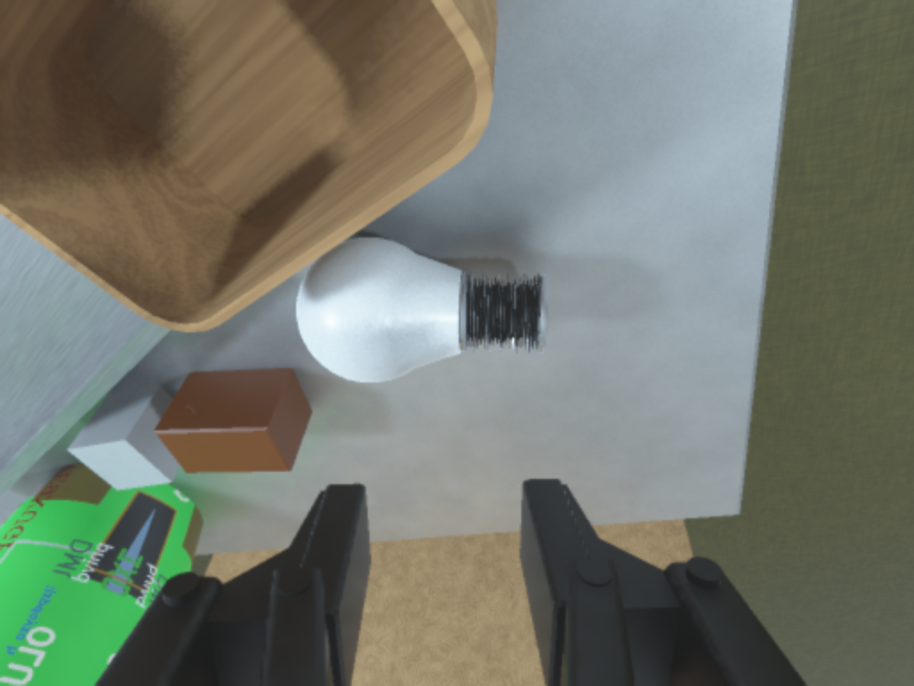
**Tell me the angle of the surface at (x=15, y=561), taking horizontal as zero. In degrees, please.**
~86°

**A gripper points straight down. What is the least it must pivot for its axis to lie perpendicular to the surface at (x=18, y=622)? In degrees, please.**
~89°

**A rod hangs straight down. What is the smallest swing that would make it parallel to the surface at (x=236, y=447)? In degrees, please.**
~90°

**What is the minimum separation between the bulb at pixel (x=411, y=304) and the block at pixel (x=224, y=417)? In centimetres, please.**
~4.3 cm

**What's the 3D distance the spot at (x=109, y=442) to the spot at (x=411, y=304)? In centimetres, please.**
~15.3 cm

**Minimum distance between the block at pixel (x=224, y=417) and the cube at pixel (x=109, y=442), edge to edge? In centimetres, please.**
~1.5 cm

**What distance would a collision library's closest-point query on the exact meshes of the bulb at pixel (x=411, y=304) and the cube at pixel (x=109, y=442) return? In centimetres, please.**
~10.2 cm

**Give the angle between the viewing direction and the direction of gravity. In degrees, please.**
~42°

